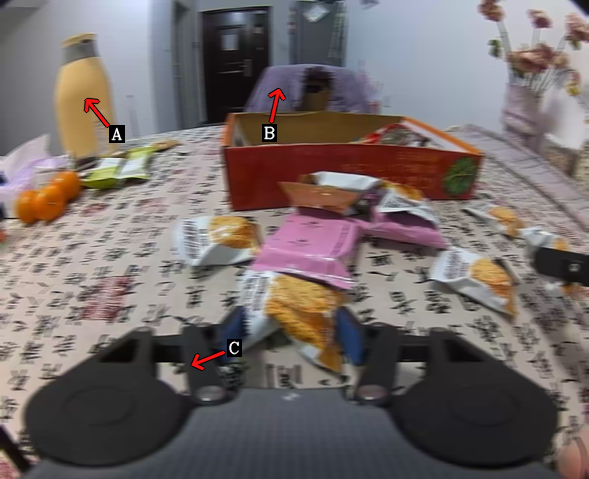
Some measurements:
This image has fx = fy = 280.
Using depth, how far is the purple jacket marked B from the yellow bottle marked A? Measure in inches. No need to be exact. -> 36
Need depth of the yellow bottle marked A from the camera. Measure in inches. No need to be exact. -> 15
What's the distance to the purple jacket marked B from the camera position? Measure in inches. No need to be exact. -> 44
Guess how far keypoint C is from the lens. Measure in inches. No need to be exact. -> 3
